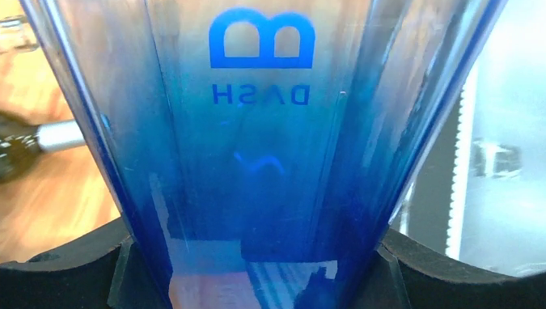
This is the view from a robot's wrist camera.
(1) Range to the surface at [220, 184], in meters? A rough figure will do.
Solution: 0.07 meters
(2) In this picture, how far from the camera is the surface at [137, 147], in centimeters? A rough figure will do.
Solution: 6 centimeters
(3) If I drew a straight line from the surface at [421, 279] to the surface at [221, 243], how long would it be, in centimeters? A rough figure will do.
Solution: 4 centimeters
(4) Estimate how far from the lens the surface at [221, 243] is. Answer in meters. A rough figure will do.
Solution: 0.08 meters
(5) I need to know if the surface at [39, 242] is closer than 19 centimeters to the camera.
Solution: nope
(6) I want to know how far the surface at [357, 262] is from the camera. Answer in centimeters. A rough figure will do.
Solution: 9 centimeters
